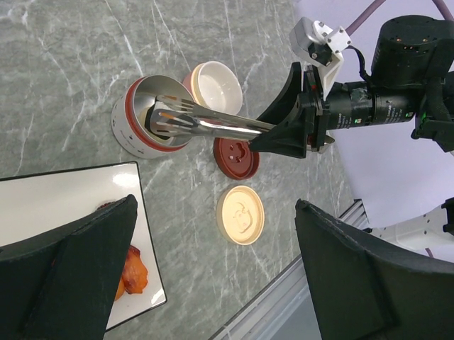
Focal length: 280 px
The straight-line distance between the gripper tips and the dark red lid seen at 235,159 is 17.0 inches.
